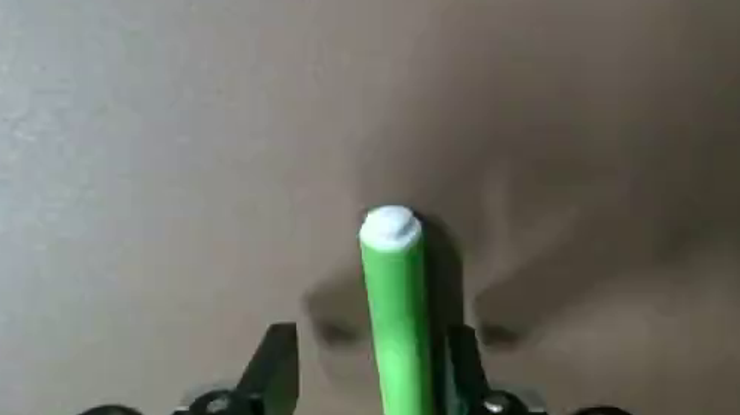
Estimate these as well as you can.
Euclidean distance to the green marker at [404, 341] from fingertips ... 10 millimetres
